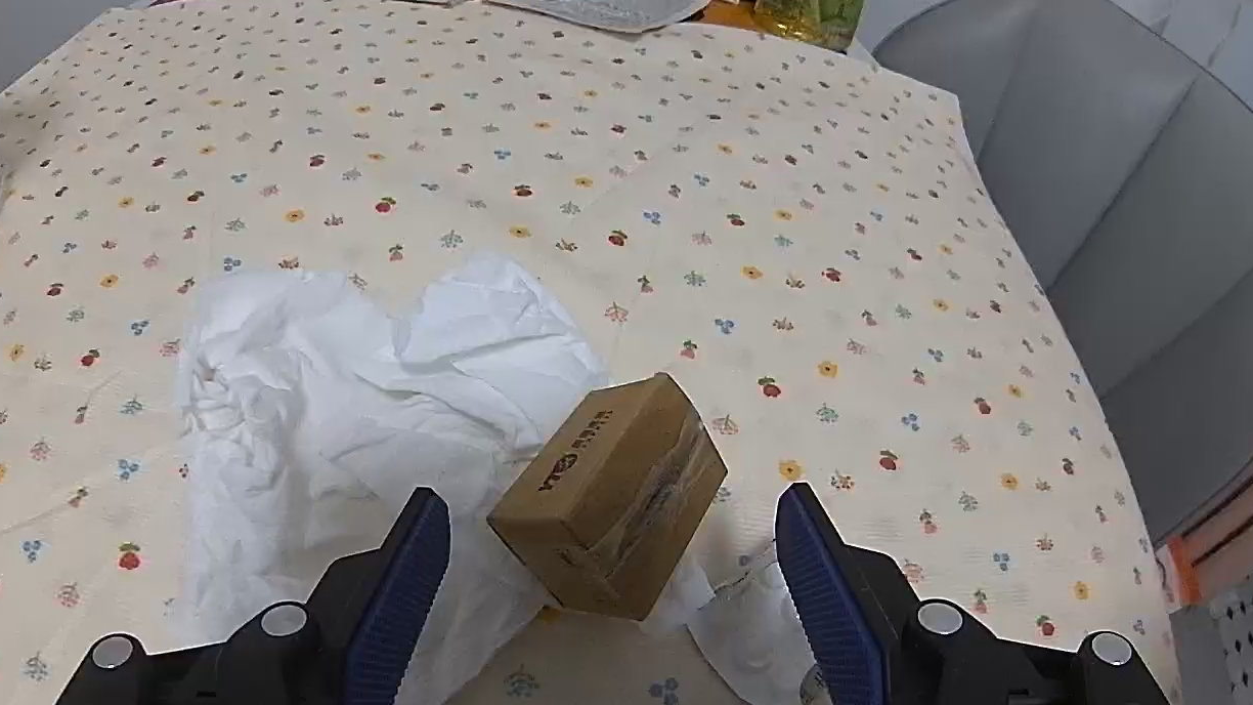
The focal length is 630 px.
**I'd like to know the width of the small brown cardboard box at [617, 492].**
The physical width of the small brown cardboard box at [617, 492] comes out to 5.0 cm.

